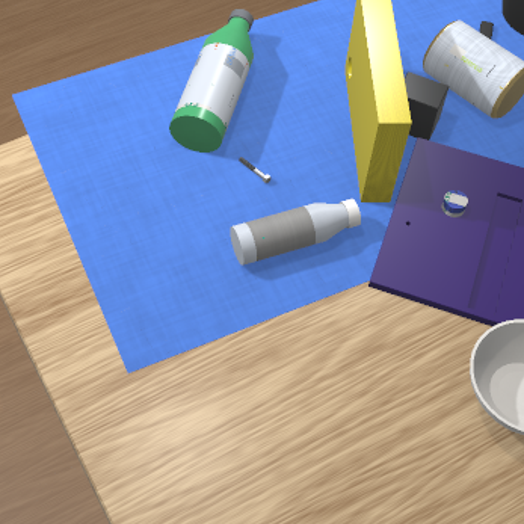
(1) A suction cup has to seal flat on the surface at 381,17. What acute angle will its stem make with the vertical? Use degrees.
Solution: 0
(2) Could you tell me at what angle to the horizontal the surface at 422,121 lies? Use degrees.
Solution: 90
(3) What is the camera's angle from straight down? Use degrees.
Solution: 32
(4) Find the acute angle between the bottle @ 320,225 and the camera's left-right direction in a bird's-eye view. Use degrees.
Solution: 21
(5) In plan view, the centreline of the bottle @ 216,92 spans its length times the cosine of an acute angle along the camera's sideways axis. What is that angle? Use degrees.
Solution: 75
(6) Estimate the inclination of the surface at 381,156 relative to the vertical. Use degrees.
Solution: 0
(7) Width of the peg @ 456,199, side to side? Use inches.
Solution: 1.0
